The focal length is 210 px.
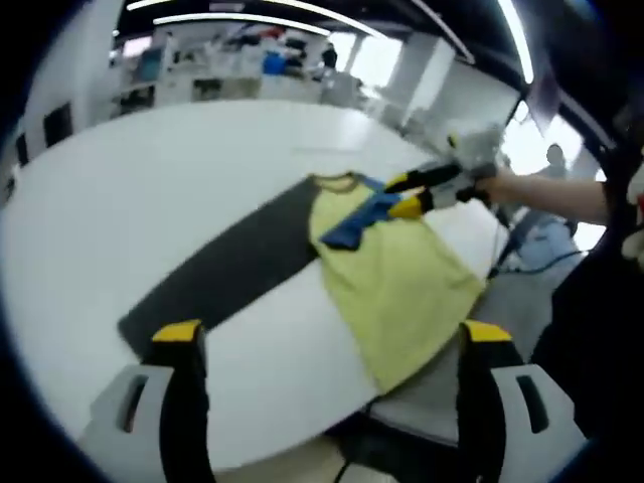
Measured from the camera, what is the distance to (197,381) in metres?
0.060

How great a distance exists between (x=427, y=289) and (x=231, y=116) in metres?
0.832

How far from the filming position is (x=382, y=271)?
344mm

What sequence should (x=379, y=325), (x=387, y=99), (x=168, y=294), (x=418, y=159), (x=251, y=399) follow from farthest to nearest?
(x=387, y=99) → (x=418, y=159) → (x=379, y=325) → (x=168, y=294) → (x=251, y=399)

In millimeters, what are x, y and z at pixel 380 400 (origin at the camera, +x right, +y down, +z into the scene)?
(62, 206, 202)

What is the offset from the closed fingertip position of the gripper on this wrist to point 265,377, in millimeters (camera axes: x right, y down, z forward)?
(-71, 108, 67)

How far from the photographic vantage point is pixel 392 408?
19.5 centimetres

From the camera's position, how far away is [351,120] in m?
1.011

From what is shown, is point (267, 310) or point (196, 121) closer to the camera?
point (267, 310)

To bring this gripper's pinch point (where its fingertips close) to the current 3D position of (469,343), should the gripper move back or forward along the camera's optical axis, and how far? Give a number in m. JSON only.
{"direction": "back", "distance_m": 0.048}

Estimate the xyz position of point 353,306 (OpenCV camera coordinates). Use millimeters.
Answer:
(32, 100, 287)

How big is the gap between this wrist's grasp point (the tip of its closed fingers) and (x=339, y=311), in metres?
0.165

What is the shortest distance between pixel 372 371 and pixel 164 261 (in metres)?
0.323

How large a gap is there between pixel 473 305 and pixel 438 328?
12.8 centimetres

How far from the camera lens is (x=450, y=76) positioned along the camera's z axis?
10.580 ft

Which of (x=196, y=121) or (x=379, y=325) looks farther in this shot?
(x=196, y=121)

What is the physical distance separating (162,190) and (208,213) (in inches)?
5.29

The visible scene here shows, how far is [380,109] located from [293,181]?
296.3 centimetres

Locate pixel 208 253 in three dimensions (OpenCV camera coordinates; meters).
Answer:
(-0.177, 0.026, 0.274)

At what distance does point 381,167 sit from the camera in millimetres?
667

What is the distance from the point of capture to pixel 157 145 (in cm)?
41.3

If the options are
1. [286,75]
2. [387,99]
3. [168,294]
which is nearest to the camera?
[168,294]

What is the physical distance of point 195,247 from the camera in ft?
0.895

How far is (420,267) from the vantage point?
383 millimetres

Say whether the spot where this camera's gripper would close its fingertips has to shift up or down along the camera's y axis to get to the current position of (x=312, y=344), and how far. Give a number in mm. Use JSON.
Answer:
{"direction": "down", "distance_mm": 83}

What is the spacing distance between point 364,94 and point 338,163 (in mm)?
2629

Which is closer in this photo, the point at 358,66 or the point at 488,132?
the point at 488,132
